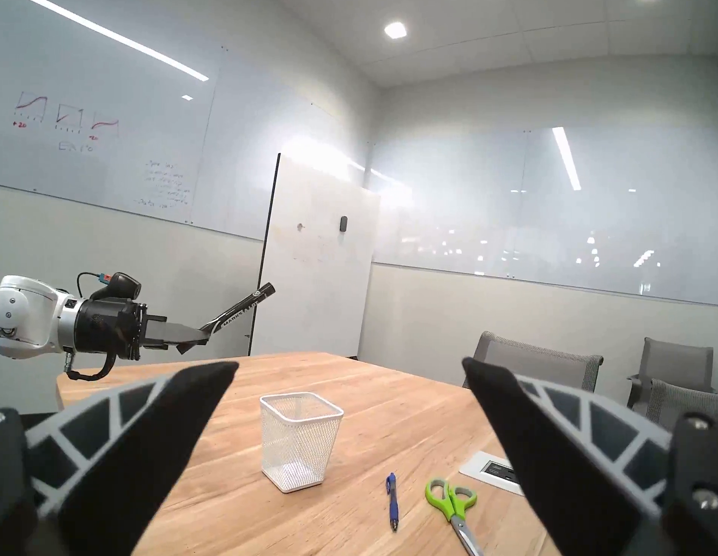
The spot at pixel (55,360) appears at a camera distance of 1.67 m.
Between the spot at pixel (526,460) and the spot at pixel (395,284), the one closer to the camera is the spot at pixel (526,460).
From the viewpoint of this photo, the spot at pixel (574,134) is 2.62 m away.
The spot at pixel (612,92) lies at roughly 2.47 m from the camera.
